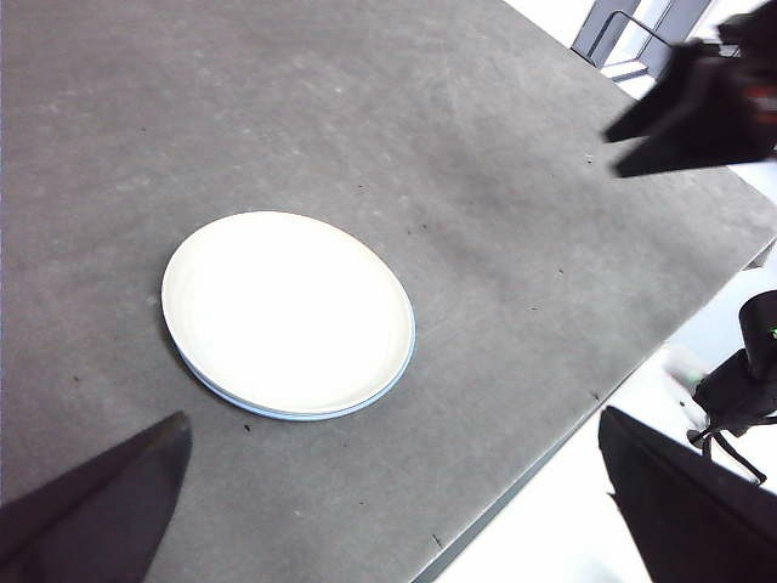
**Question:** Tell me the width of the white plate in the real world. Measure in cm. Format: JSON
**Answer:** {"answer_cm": 21.3}

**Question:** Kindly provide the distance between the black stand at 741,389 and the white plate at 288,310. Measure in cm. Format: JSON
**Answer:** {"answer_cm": 42.0}

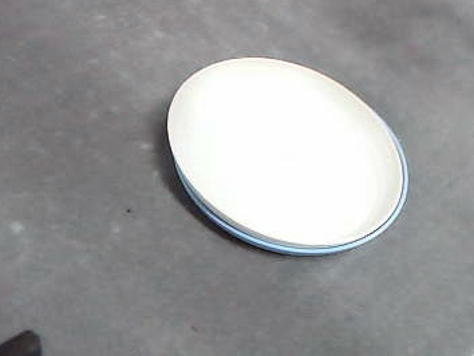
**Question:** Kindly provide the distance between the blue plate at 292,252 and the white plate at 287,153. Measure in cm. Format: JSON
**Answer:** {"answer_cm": 10.3}

